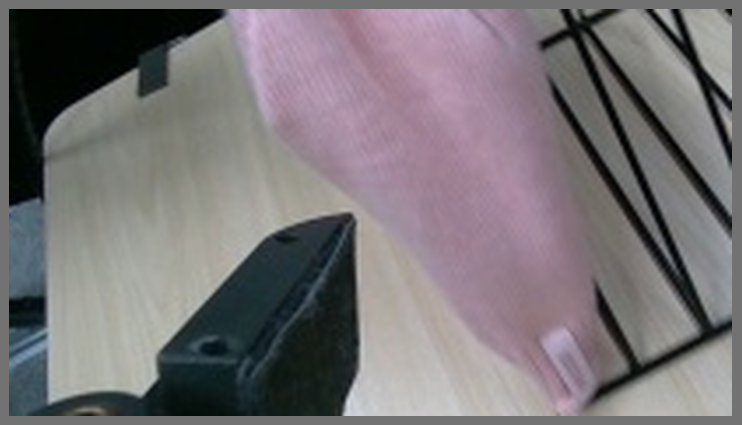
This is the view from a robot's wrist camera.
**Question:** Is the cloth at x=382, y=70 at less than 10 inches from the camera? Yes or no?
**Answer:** yes

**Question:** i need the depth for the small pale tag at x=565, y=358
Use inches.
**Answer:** about 9.9 inches

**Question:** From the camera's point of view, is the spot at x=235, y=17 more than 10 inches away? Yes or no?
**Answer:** no

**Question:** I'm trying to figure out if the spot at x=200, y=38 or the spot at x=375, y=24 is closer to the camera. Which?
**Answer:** the spot at x=375, y=24

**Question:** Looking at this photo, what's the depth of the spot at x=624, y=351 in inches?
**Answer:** about 10.9 inches

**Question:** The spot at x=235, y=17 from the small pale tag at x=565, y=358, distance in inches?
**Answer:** about 5.8 inches

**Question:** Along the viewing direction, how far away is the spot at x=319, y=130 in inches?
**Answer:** about 7.8 inches

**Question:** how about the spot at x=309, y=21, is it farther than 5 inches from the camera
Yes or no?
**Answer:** yes

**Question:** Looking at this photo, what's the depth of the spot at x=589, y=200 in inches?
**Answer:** about 12.9 inches

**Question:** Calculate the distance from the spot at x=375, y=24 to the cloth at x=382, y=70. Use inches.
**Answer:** about 0.4 inches

